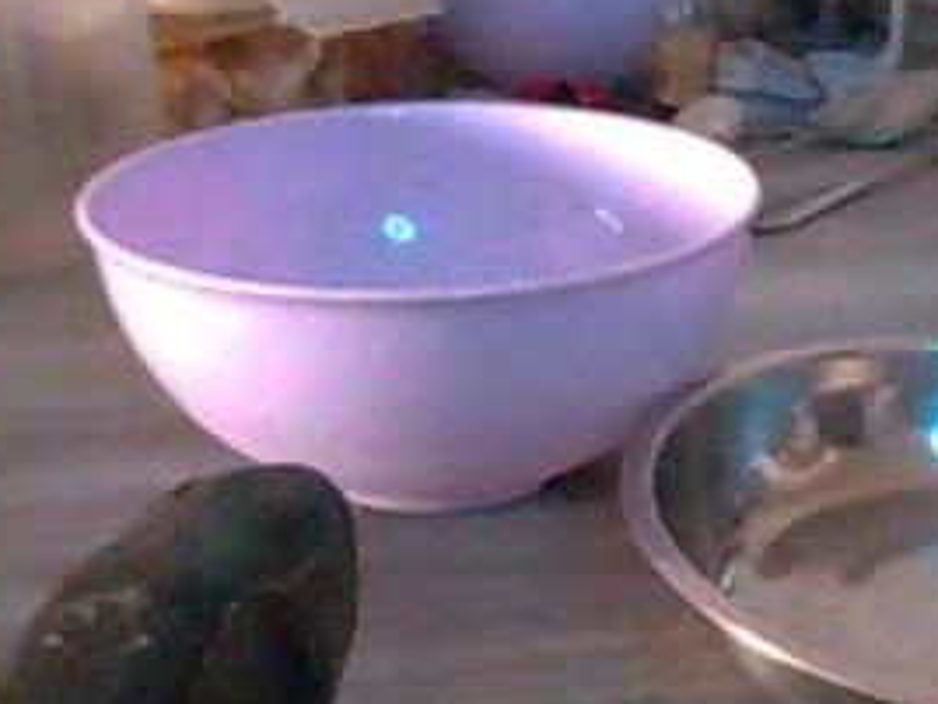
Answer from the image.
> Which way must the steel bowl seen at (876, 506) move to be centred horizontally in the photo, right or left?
Left
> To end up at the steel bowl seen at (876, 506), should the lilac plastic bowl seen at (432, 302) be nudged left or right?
Right
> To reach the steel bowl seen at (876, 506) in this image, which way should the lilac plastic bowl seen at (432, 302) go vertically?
Down
